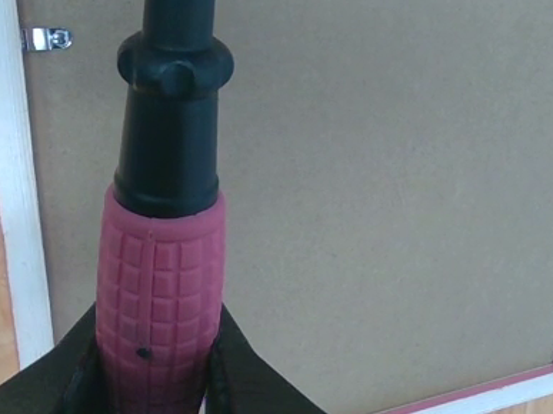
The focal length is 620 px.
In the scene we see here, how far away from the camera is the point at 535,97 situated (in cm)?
33.5

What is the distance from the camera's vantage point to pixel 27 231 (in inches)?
8.72

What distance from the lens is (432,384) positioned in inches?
13.63

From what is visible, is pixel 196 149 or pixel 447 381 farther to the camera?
pixel 447 381

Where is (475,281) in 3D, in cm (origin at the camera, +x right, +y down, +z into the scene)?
(10.4, 4.0, 34.3)

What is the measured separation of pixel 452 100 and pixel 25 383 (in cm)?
26.4

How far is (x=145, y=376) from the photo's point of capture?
0.102m

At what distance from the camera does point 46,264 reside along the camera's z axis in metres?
0.232

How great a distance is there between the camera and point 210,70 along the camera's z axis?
82 mm

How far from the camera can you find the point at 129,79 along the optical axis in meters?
0.082

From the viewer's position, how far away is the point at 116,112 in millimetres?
233

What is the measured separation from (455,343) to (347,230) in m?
0.102

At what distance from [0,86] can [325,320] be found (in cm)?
18.1

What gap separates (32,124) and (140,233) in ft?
0.496

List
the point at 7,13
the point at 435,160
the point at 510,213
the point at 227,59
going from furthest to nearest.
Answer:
1. the point at 510,213
2. the point at 435,160
3. the point at 7,13
4. the point at 227,59

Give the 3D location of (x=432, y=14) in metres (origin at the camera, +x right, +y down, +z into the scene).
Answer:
(0.069, -0.087, 0.294)

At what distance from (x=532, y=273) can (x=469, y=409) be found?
8.3cm

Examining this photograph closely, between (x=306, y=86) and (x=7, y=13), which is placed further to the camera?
(x=306, y=86)

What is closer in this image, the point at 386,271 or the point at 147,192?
the point at 147,192

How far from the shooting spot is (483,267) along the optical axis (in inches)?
13.54

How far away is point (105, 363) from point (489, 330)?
0.294 metres

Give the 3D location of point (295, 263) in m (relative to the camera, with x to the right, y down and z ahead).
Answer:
(0.007, 0.026, 0.286)

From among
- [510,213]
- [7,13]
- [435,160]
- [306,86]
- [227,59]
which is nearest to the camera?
[227,59]
